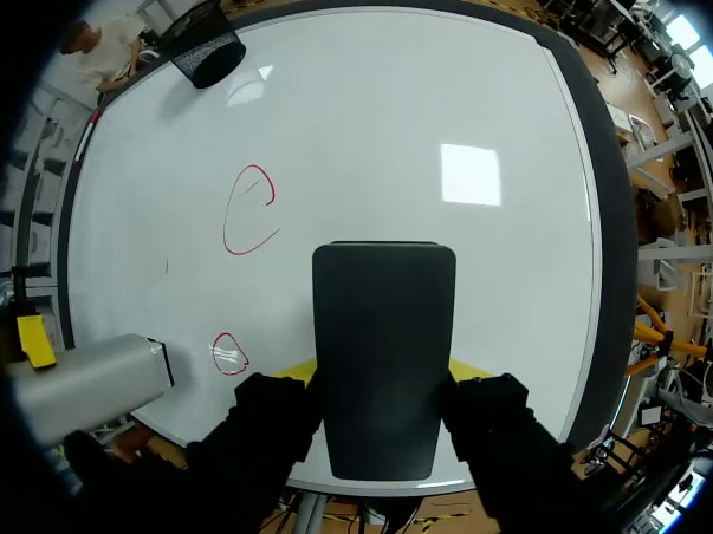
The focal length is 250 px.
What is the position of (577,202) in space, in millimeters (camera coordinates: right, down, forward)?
(216, -65, 167)

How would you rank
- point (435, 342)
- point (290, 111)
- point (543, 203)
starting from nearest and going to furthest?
point (435, 342) → point (543, 203) → point (290, 111)

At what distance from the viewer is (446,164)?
0.181 metres

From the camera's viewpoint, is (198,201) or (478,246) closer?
(478,246)

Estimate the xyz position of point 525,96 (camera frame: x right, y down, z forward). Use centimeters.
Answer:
(17.5, -18.4, 17.1)

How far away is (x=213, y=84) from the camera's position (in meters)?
0.205

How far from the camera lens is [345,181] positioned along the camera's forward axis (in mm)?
189

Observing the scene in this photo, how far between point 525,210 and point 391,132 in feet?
0.435

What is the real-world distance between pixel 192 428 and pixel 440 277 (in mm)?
332

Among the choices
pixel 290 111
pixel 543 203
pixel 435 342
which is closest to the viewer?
pixel 435 342

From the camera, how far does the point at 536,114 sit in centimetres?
17.1

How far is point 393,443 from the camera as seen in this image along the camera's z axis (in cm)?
8.6

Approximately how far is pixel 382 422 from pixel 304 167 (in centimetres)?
18.8

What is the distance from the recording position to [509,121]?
0.174 m

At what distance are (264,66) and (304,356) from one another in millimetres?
304

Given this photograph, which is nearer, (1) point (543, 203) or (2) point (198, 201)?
(1) point (543, 203)

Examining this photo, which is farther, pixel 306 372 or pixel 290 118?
pixel 290 118

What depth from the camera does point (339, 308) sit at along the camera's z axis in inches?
3.40

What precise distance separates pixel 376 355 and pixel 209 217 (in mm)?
201

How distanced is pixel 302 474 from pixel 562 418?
0.971 ft

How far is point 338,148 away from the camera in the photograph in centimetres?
19.0

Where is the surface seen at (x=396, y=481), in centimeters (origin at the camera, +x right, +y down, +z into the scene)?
(1.7, 10.2, 8.5)

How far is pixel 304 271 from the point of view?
192mm
